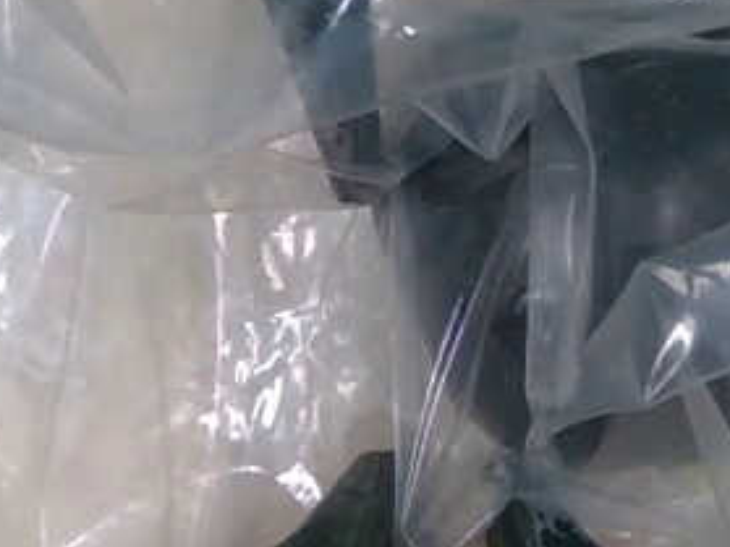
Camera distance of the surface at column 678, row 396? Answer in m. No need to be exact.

0.15 m.

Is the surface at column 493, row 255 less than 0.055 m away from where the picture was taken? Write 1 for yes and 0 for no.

0

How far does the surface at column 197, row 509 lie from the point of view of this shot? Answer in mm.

195 mm.

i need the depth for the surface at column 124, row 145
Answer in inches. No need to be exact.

7 in.

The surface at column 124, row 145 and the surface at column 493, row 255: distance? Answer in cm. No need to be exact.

8 cm.

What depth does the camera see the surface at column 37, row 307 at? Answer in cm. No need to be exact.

20 cm.

